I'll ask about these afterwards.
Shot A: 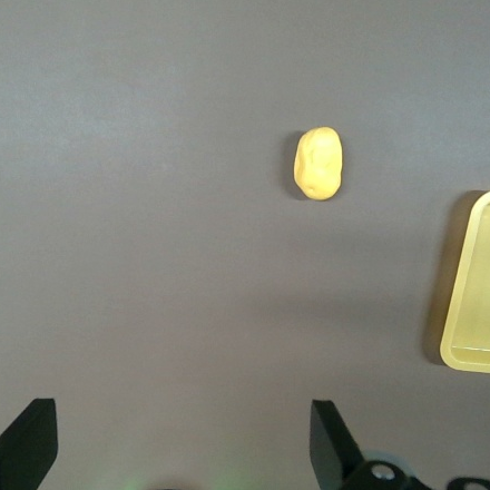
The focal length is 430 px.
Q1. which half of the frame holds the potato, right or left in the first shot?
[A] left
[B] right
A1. [B] right

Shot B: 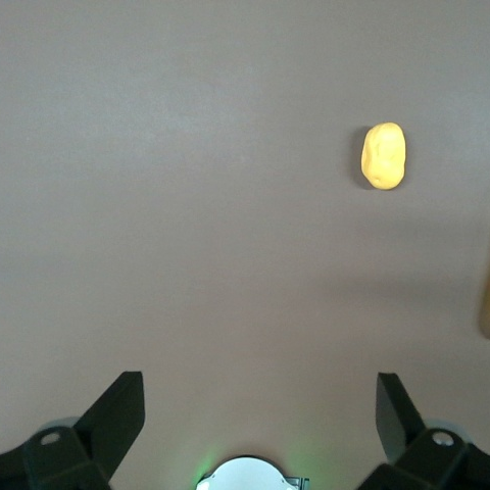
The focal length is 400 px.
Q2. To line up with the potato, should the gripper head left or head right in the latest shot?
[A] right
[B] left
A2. [A] right

